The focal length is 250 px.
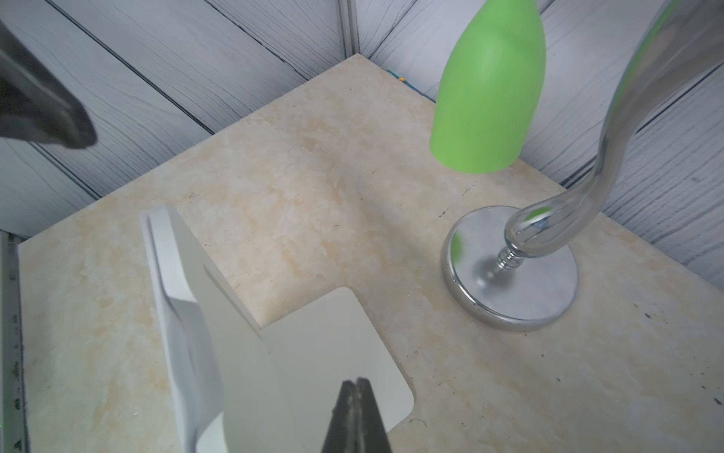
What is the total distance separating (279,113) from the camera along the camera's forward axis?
481mm

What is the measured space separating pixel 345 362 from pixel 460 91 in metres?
0.259

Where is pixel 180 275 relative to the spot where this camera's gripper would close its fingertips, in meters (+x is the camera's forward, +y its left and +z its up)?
(0.013, 0.076, 0.037)

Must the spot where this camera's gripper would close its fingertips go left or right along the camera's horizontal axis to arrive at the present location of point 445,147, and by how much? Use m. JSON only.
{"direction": "right", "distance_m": 0.076}

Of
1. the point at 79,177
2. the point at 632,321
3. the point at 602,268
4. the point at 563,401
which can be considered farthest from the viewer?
the point at 79,177

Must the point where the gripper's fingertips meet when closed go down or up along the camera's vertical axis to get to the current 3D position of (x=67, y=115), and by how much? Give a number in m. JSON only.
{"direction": "up", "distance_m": 0.091}

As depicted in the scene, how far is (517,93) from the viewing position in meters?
0.174

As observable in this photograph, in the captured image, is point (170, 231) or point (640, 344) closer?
point (170, 231)

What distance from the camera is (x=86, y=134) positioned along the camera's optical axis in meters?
0.091

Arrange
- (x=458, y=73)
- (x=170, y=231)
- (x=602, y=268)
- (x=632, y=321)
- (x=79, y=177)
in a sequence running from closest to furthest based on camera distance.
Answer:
(x=170, y=231) → (x=458, y=73) → (x=632, y=321) → (x=602, y=268) → (x=79, y=177)

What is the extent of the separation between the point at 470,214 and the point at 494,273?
0.246 ft

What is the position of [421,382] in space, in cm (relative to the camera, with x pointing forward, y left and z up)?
(26.6, -6.7, -13.8)

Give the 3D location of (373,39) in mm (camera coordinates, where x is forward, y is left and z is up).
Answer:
(516, -33, 382)

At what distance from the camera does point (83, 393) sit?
29.8cm

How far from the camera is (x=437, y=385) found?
0.863ft

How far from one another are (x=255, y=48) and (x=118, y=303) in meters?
0.448

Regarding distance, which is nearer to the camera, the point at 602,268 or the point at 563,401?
the point at 563,401

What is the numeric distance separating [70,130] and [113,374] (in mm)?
343

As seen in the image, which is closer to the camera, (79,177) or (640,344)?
(640,344)

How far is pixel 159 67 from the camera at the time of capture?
0.403 m

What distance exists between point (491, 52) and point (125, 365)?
47.0 centimetres

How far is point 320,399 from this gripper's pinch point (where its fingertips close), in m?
0.202

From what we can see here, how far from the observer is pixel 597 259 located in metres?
0.303

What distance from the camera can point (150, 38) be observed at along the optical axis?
37.8 cm

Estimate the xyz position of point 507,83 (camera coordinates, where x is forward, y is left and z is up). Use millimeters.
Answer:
(172, -102, 99)

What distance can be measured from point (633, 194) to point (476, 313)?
0.241m

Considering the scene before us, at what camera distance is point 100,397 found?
294 millimetres
